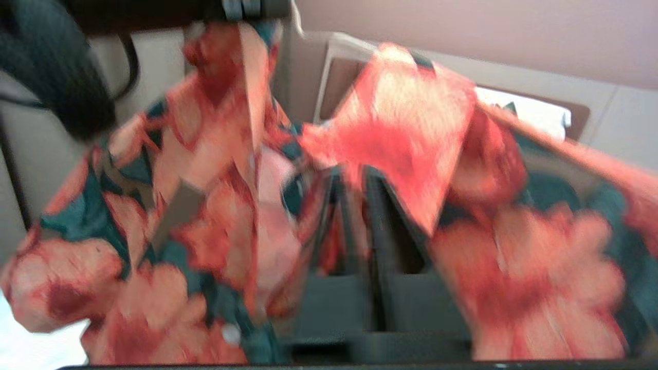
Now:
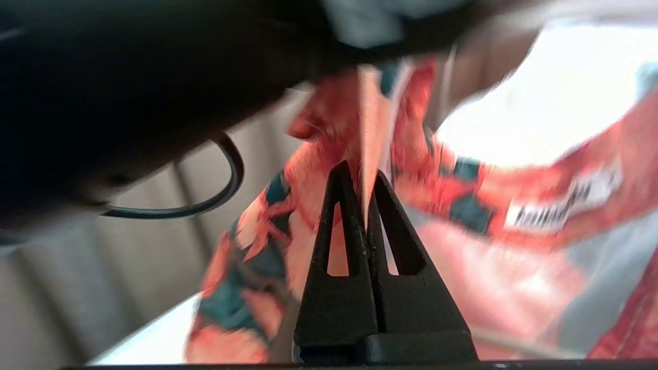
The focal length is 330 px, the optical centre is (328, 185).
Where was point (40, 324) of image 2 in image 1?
out of view
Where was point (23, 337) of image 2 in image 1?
out of view
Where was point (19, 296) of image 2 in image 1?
out of view
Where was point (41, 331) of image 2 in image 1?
out of view
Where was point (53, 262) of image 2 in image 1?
out of view
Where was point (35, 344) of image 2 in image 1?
out of view
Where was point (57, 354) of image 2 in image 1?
out of view
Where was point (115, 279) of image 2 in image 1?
out of view
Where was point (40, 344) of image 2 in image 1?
out of view
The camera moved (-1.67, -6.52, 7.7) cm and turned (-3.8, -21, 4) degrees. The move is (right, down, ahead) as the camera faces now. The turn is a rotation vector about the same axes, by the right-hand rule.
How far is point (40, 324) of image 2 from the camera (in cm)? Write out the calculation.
Match in image 1: out of view, so can't triangulate
Depth by eye ≈ 83.5 cm
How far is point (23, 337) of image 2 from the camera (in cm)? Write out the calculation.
Match in image 1: out of view, so can't triangulate
Depth by eye ≈ 80.1 cm
